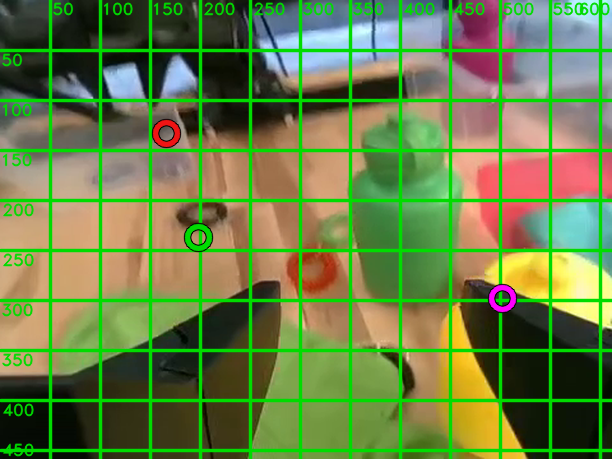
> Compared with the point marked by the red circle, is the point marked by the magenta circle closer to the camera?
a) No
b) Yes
b
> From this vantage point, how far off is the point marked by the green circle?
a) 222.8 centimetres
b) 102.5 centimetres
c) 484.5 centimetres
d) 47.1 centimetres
d
